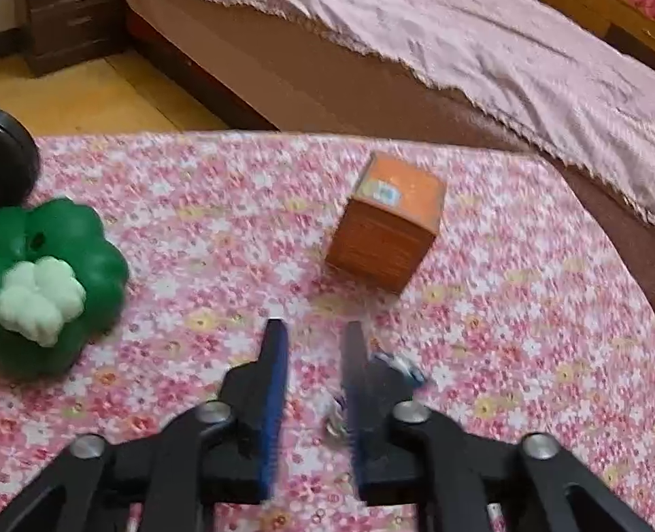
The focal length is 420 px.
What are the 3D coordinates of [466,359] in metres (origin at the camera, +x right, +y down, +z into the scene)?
(0.069, 0.048, 0.199)

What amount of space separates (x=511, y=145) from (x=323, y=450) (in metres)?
0.648

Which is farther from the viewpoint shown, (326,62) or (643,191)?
(326,62)

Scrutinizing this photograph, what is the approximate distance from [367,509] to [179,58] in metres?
1.395

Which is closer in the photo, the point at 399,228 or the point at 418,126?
the point at 399,228

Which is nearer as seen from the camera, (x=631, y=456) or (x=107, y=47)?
(x=631, y=456)

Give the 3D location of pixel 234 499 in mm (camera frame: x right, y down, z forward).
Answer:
(-17, 43, 67)

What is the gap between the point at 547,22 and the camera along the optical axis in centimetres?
125.9

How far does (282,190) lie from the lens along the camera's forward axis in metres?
0.245

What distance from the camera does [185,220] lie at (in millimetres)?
217

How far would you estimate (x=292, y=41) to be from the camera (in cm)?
84.0

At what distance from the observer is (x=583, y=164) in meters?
0.594

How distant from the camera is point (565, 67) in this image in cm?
84.9

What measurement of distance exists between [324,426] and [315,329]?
0.047 m

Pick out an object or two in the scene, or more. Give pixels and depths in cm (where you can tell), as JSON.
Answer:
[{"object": "flowered tablecloth", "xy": [190, 211], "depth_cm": 22.1}, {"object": "orange box", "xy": [388, 222], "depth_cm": 18.4}, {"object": "green plush", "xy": [37, 283], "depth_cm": 13.3}, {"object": "small toy keychain", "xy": [398, 366]}]

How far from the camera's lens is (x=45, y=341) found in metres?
0.129

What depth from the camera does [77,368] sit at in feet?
0.501

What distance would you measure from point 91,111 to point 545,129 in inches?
49.97
